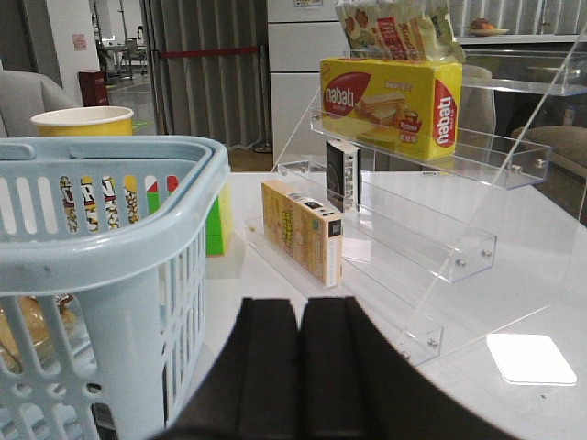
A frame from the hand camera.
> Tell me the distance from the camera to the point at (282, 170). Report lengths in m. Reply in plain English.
In camera coordinates, the point at (282, 170) has a depth of 0.608 m.
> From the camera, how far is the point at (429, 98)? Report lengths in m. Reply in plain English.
In camera coordinates, the point at (429, 98) has a depth of 0.430 m.
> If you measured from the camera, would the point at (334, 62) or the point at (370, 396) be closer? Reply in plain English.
In the depth comparison of the point at (334, 62) and the point at (370, 396), the closer one is the point at (370, 396).
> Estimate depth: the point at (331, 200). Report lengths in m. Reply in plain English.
From the look of it, the point at (331, 200) is 0.523 m from the camera.
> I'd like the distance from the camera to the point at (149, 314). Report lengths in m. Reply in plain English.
The estimated depth of the point at (149, 314) from the camera is 0.247 m.
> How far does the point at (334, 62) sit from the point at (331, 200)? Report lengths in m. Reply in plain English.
Measured point to point, the point at (331, 200) and the point at (334, 62) are 0.171 m apart.
